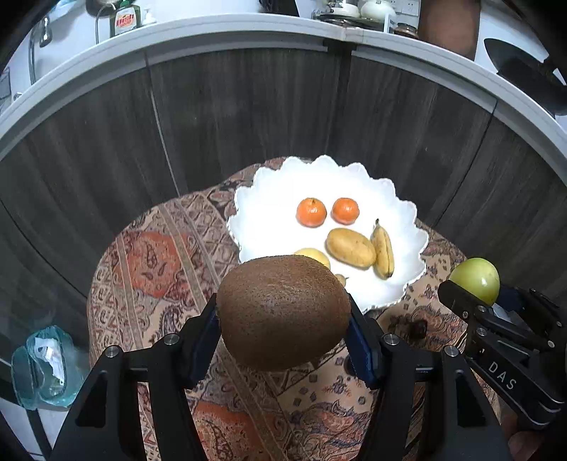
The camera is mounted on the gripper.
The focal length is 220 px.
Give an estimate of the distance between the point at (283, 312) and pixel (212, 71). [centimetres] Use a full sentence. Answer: The estimated distance from pixel (212, 71) to the point at (283, 312) is 42.0 centimetres.
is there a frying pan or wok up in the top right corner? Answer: yes, there's a dark pan up there.
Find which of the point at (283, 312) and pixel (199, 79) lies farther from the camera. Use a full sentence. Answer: Looking at the point at (283, 312) and pixel (199, 79), the one further back is pixel (199, 79).
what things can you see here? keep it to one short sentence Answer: there's a big brown round object, a white scalloped dish with fruit-like items, a green round fruit, a patterned cloth, black gripper parts, a teal see-through container and some kitchenware on a counter.
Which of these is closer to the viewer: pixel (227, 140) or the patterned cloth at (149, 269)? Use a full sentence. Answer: Between pixel (227, 140) and the patterned cloth at (149, 269), the lens is nearest to the patterned cloth at (149, 269).
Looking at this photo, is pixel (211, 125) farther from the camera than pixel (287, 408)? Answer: Yes.
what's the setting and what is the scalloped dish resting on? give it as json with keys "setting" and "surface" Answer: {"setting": "kitchen-like area with a curved counter", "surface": "patterned cloth"}
